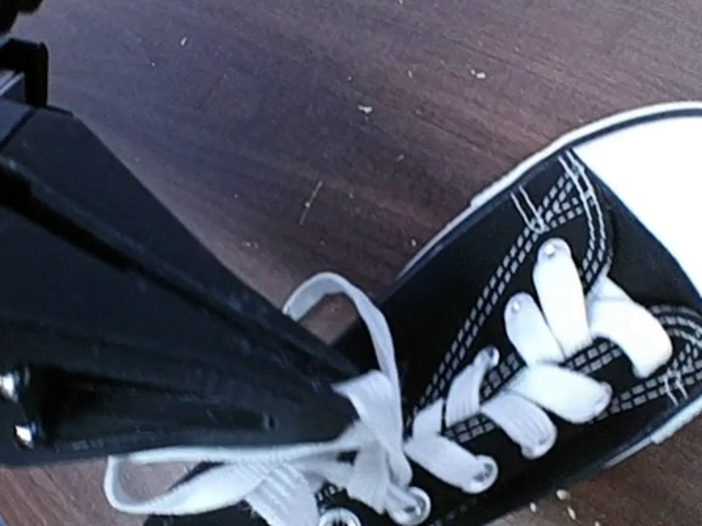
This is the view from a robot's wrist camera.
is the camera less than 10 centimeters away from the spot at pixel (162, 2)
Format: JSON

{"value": false}

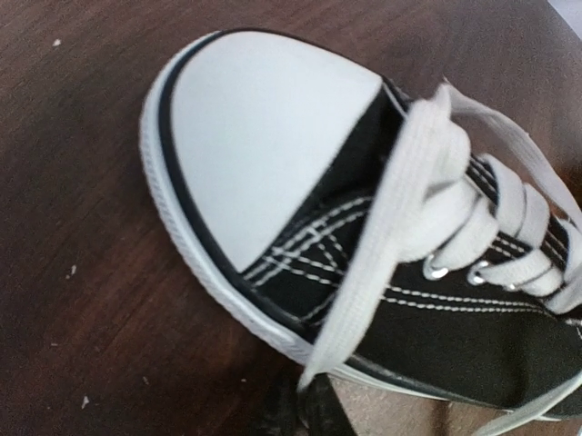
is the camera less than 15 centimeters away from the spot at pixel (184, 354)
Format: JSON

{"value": true}

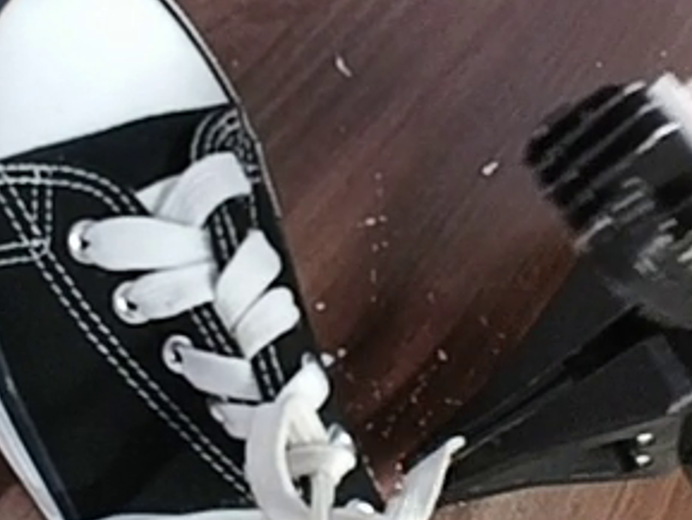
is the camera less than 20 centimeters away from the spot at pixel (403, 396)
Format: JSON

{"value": false}

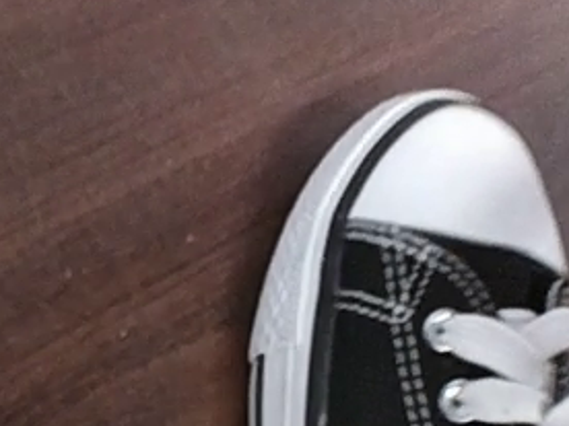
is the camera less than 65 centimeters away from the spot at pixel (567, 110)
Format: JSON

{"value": true}

